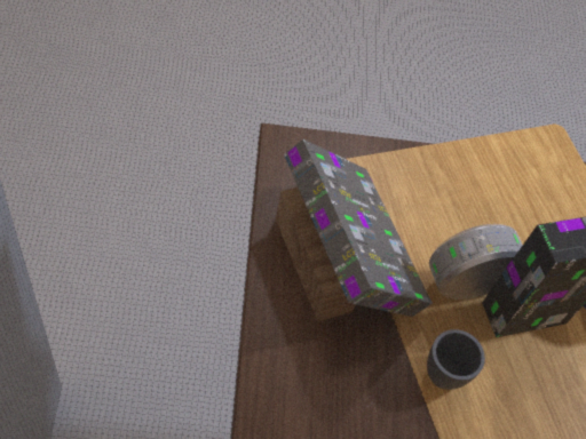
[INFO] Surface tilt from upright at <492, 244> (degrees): 87
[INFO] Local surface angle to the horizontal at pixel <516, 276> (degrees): 90
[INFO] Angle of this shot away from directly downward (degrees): 33
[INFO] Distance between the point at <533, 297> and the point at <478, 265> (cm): 5.3
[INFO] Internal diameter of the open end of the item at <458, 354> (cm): 4.0
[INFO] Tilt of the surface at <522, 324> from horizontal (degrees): 90
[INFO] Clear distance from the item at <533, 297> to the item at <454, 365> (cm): 4.2
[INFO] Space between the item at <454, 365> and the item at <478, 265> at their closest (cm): 4.3
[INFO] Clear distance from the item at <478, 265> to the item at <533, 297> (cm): 0.5
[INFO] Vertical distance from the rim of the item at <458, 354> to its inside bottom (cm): 4.1
